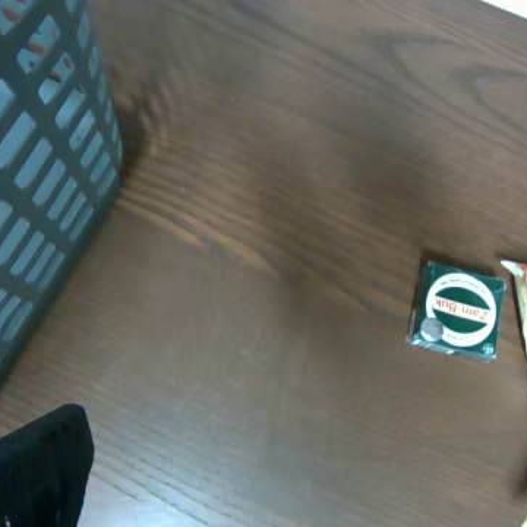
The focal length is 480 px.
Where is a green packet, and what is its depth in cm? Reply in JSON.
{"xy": [457, 297], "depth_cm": 35.9}
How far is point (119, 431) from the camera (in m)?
0.332
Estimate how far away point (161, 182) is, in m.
0.389
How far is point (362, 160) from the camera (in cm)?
41.6
